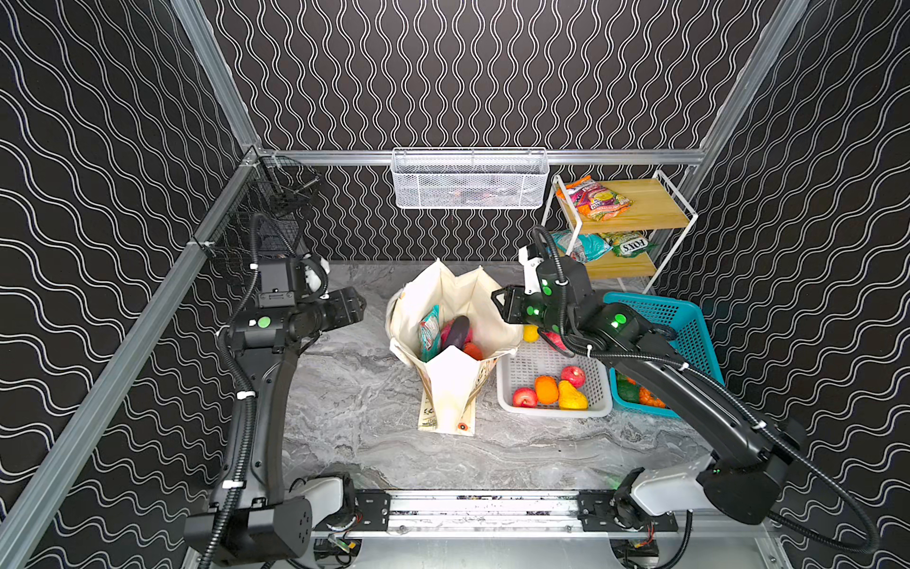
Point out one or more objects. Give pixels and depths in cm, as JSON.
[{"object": "cream canvas grocery bag", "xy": [447, 383], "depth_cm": 70.5}, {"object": "teal pink snack bag", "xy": [430, 328], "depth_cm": 87.6}, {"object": "purple eggplant", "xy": [460, 325], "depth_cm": 93.2}, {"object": "pink dragon fruit", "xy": [446, 328], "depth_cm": 96.6}, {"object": "red bell pepper", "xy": [468, 348], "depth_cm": 89.3}, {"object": "white plastic basket", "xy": [522, 369], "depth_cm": 97.3}]
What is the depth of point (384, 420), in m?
0.88
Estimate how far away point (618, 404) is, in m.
0.82
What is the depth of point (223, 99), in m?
0.82
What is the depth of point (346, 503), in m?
0.67
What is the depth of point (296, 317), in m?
0.49
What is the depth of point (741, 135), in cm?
84.4
